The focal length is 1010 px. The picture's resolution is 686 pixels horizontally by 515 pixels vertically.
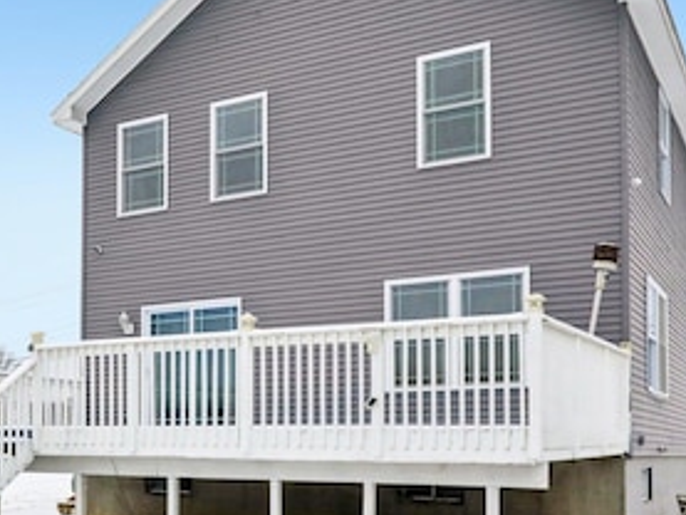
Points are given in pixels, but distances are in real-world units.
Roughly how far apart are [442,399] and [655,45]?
4.97 m

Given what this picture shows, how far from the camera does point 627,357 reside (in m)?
11.4

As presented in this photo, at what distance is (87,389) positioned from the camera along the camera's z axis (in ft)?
34.2

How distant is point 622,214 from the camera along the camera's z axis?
1130 cm

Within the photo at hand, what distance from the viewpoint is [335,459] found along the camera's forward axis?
9.03m

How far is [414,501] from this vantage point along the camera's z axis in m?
12.1

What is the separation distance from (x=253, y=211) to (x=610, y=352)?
15.9 ft

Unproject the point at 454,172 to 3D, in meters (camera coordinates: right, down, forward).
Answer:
(1.28, -0.99, 12.17)

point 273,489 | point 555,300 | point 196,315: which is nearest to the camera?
point 273,489

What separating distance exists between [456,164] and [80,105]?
5895mm

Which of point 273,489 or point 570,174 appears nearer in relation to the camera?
point 273,489

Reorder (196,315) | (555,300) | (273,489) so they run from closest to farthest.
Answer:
(273,489)
(555,300)
(196,315)

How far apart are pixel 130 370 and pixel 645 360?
6.40 meters

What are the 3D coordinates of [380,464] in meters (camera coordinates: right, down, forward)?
(0.32, 1.83, 8.96)

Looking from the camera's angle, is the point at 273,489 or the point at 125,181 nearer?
the point at 273,489

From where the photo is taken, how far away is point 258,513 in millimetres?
12792

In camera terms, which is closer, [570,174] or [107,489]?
[570,174]

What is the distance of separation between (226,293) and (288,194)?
1.55 meters

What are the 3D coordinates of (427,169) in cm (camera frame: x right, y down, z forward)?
(98, -104, 1232)

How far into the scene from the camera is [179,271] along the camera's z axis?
13.7 m

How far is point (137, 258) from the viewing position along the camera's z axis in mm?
14034

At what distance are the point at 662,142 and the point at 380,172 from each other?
12.6 feet

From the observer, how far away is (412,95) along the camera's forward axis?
41.1 feet
